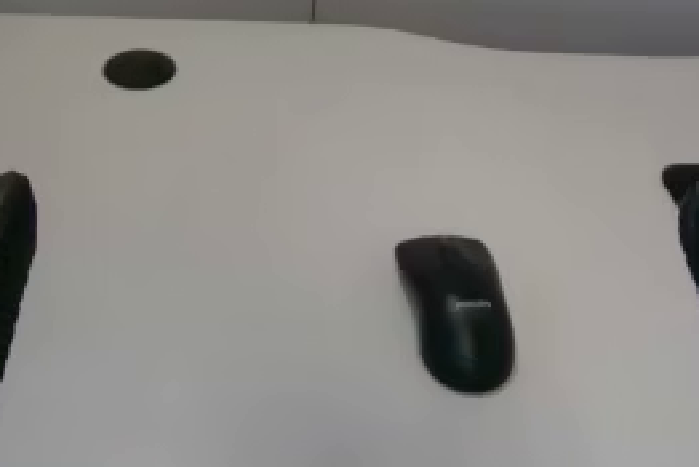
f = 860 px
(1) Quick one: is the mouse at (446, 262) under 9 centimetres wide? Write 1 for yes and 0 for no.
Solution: 1
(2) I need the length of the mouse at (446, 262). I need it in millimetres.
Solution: 100 millimetres
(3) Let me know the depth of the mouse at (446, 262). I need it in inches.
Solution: 20.3 inches
